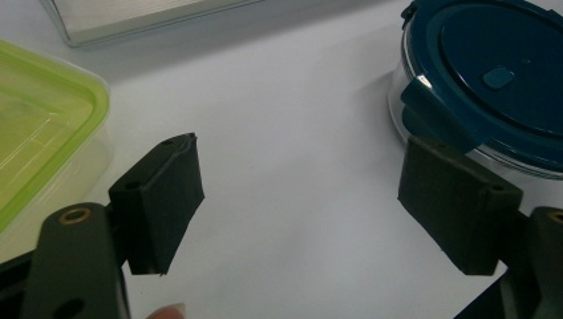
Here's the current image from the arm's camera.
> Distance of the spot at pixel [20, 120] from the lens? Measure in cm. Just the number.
18.7
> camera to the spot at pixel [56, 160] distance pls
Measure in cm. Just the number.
13.1
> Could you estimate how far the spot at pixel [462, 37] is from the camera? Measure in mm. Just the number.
181
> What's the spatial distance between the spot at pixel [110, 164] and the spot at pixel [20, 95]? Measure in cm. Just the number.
8.3
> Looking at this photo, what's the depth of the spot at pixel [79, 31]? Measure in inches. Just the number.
8.4
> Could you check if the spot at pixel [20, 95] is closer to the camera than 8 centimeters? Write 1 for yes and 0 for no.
0
